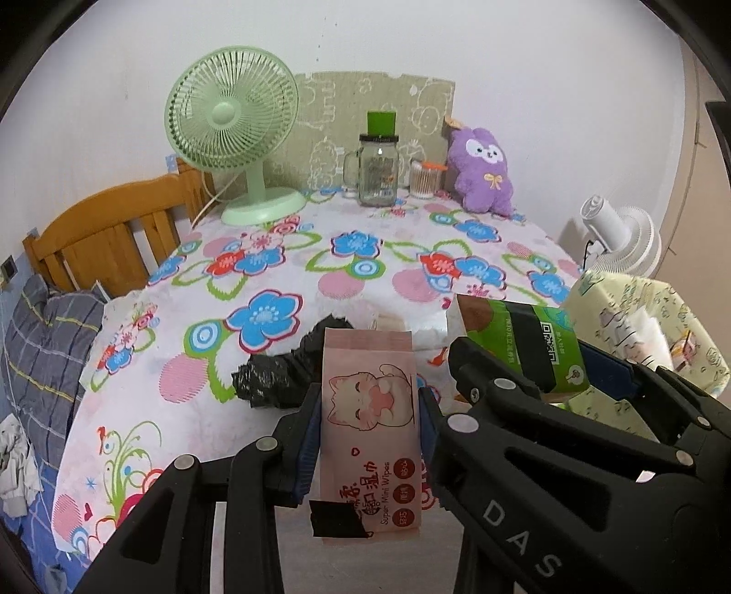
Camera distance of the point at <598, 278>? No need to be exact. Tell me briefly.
I'd say 18 cm.

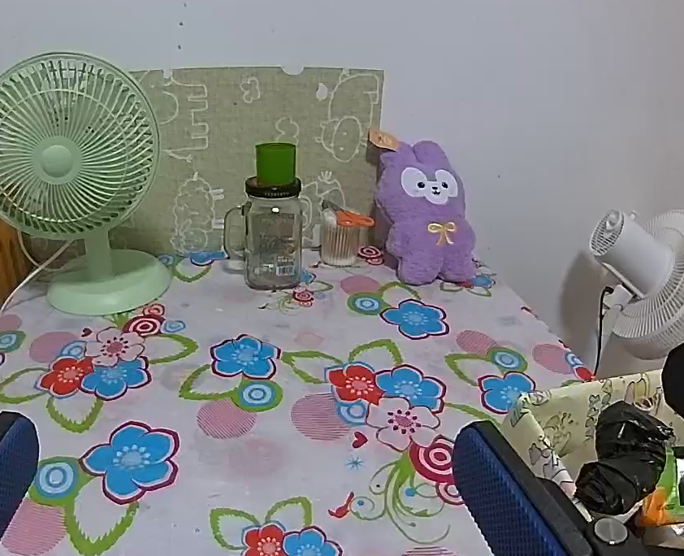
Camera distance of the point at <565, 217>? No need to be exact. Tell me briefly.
I'd say 92 cm.

